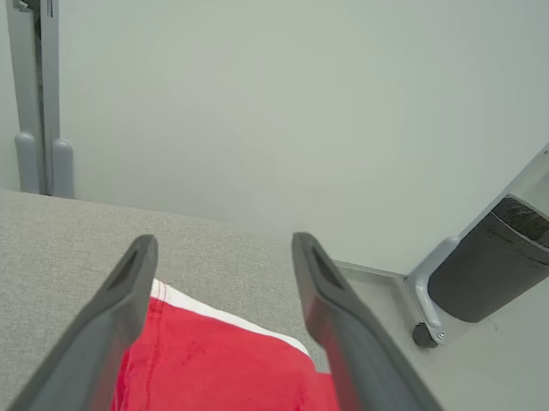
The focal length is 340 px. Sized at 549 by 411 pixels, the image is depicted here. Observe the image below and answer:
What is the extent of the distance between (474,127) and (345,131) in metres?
0.25

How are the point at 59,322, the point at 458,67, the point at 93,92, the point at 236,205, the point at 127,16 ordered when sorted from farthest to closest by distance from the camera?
the point at 236,205 → the point at 458,67 → the point at 93,92 → the point at 127,16 → the point at 59,322

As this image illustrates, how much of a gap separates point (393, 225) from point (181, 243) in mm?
657

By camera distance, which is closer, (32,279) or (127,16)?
(32,279)

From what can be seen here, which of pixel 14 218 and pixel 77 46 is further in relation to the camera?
pixel 77 46

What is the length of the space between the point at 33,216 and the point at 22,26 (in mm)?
389

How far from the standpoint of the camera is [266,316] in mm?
358

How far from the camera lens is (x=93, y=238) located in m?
0.34

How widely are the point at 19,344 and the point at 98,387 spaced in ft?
0.80

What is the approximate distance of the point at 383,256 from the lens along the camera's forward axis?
38.93 inches

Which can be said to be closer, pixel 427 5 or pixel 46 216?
pixel 46 216

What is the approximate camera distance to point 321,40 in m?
0.62

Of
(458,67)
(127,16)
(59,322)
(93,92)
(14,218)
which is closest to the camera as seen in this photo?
(59,322)

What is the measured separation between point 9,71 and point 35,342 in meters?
0.54

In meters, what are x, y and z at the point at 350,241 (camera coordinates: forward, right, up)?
(0.940, 0.194, -0.094)

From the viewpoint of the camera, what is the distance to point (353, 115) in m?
0.71

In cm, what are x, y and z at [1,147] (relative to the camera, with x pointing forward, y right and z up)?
(61.8, -55.2, 12.1)

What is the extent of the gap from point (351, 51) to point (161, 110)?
14.00 inches

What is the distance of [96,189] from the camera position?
0.74 m

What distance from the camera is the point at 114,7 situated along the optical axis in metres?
0.53

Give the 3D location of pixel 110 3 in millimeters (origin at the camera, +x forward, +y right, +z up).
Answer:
(521, -260, 326)

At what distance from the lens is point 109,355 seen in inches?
2.54

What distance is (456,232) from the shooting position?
0.94 metres
